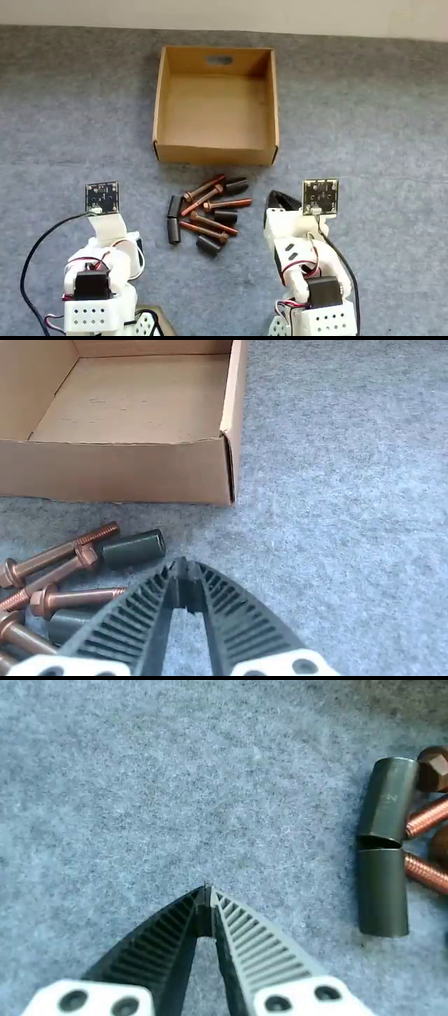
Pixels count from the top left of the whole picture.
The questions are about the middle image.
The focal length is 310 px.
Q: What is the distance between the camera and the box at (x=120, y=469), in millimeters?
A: 182 mm.
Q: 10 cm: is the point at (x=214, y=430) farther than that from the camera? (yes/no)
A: Yes.
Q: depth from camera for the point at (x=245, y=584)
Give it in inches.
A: 7.2 in.
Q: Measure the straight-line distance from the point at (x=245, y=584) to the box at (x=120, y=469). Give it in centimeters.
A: 9.8 cm.
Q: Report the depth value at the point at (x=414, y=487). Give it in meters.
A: 0.212 m.
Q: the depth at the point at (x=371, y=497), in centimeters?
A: 21.0 cm.
